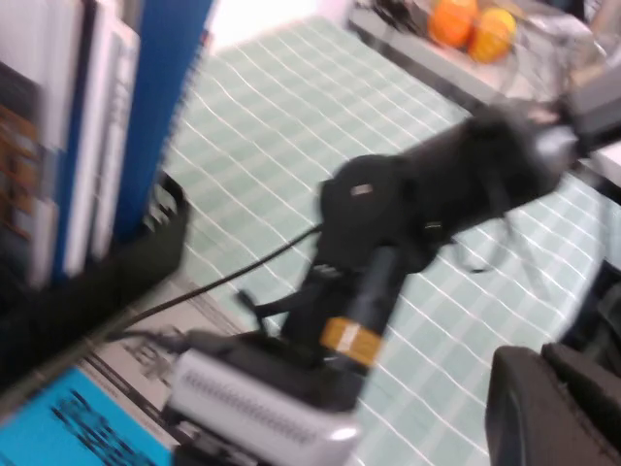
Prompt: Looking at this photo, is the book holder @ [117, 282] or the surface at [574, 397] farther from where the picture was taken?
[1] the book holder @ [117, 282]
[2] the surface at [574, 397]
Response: 1

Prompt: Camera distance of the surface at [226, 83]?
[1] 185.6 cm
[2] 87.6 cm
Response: 2

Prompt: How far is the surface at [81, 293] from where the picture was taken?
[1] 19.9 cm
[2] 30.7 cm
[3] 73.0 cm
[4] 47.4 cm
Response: 4

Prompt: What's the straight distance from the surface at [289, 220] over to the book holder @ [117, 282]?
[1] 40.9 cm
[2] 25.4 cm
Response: 2

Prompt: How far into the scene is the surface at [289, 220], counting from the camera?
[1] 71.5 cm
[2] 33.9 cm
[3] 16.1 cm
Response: 1

